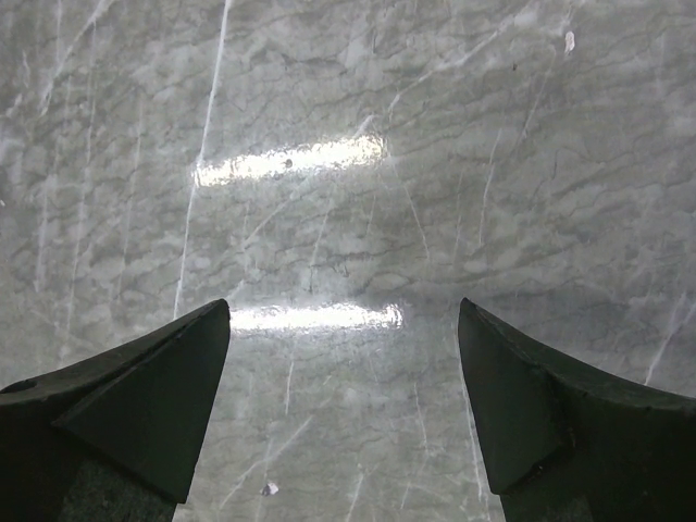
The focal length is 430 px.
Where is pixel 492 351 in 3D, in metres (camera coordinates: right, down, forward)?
(0.035, 0.024, 0.109)

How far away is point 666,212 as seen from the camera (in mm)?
165

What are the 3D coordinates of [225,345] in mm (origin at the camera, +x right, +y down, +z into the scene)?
(-45, 30, 146)

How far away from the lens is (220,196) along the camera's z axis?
222mm

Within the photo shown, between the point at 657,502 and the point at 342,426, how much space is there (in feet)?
0.601

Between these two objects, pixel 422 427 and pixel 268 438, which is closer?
pixel 422 427

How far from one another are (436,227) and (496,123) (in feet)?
0.165

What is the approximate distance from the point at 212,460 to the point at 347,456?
87 millimetres

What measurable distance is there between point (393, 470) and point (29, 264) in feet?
0.842

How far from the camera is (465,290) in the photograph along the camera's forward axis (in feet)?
0.631

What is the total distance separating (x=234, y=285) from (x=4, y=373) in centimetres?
20.4

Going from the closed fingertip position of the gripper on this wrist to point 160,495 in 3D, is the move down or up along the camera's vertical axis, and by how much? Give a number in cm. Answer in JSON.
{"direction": "down", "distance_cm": 3.6}

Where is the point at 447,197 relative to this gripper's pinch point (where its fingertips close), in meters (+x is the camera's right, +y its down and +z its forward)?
(0.045, -0.046, 0.039)

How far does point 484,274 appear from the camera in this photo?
7.43 inches

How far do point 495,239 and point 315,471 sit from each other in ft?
0.511

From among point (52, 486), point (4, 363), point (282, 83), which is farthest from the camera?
point (4, 363)

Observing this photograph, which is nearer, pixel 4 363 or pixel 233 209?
pixel 233 209

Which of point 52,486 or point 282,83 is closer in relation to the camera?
point 52,486

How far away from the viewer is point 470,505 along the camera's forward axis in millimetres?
208

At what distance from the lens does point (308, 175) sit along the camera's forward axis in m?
0.206

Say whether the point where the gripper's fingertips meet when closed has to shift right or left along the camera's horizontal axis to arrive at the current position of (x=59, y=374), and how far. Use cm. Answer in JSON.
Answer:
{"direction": "left", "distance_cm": 5.4}

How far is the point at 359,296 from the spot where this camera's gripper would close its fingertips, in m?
0.059

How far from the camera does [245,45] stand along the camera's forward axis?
0.672 feet

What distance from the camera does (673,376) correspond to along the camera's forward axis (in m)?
0.173

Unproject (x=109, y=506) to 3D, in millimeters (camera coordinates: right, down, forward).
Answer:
(-47, 47, 81)

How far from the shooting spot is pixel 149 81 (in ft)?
0.733

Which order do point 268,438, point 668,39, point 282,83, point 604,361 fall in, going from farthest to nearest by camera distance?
point 268,438
point 282,83
point 604,361
point 668,39
